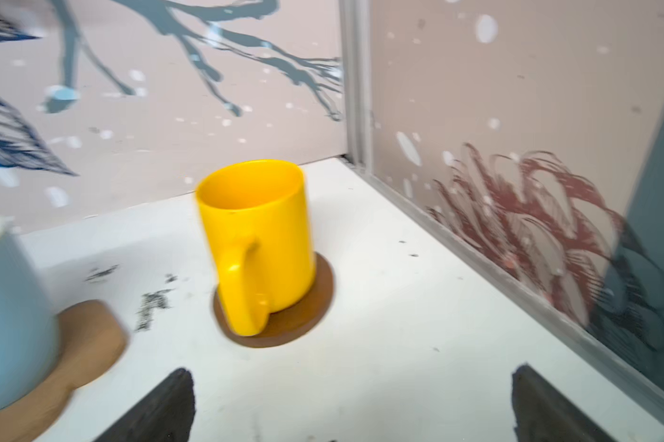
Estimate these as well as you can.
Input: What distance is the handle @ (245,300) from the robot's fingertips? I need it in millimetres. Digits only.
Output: 119
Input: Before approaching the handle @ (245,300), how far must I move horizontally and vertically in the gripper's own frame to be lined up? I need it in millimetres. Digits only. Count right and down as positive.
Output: (-66, 50)
